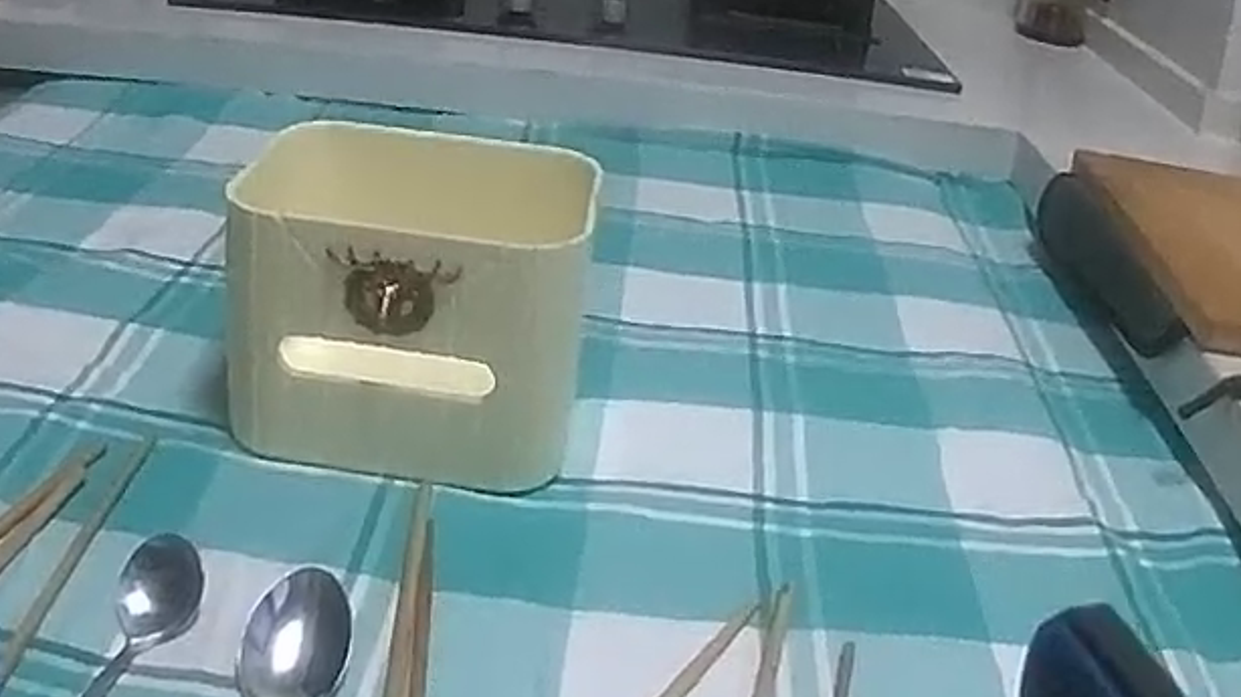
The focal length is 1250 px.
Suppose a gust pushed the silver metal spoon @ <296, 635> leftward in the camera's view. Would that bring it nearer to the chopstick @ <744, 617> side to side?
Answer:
No.
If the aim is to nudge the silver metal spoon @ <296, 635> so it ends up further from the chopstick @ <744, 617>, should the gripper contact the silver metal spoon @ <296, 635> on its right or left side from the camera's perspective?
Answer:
Right.
